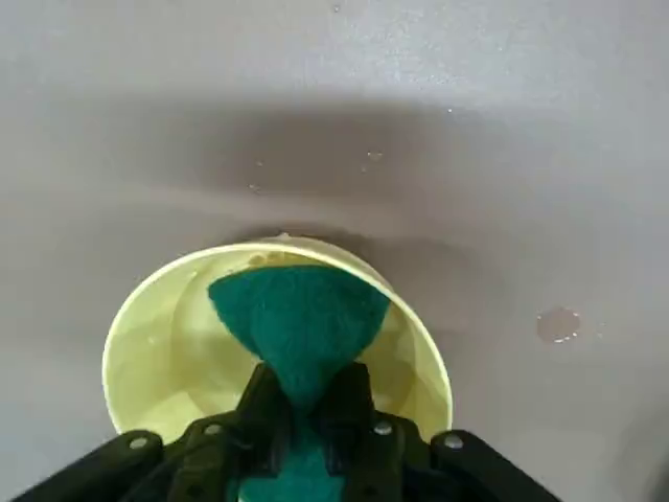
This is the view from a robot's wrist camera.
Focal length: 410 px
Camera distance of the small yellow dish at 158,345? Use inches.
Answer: 6 in
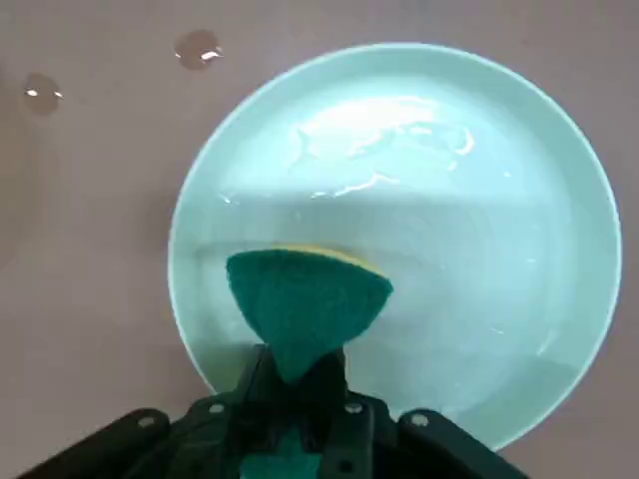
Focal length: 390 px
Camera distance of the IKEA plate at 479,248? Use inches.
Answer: 7 in
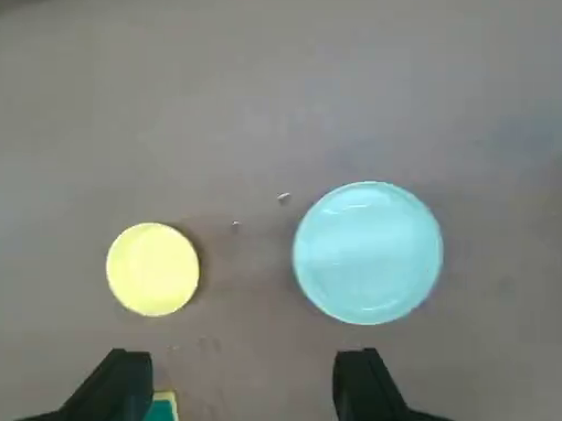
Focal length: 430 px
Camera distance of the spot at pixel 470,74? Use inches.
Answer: 21 in
